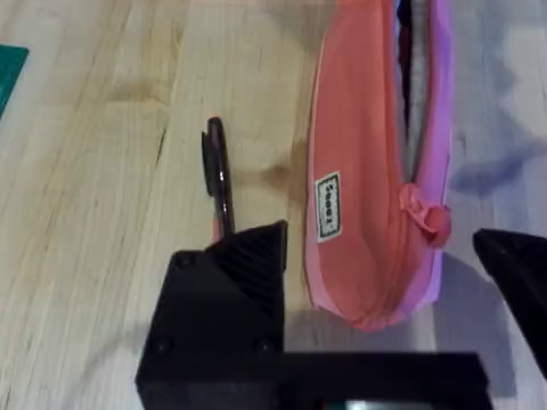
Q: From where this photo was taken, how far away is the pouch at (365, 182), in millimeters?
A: 211
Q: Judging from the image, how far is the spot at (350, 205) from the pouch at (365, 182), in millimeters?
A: 14
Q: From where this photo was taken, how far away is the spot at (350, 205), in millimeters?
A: 215
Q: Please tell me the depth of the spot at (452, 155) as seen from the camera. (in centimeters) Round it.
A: 29
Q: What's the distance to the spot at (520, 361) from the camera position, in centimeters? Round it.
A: 24
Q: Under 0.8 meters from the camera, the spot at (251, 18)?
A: yes
